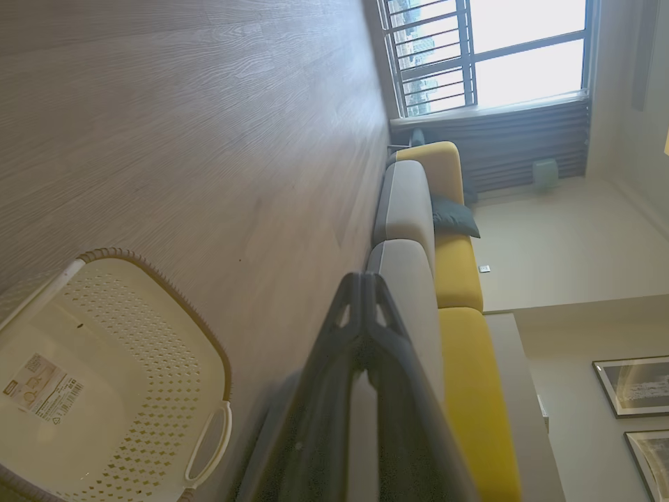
<question>Please report the distance between the lens and the spot at pixel (14, 55). (Unit: meters)</question>
<answer>0.46 metres</answer>
<question>Compute the depth of the spot at pixel (657, 178) in camera coordinates. (Unit: meters)</question>
<answer>2.86 metres</answer>
<question>The spot at pixel (221, 443) is how far from the camera (meters)?</question>
<answer>0.49 metres</answer>
<question>Estimate, in the real 3D scene, the distance from the spot at pixel (484, 428) to the spot at pixel (437, 39). (Unit: meters)</question>
<answer>3.61 metres</answer>
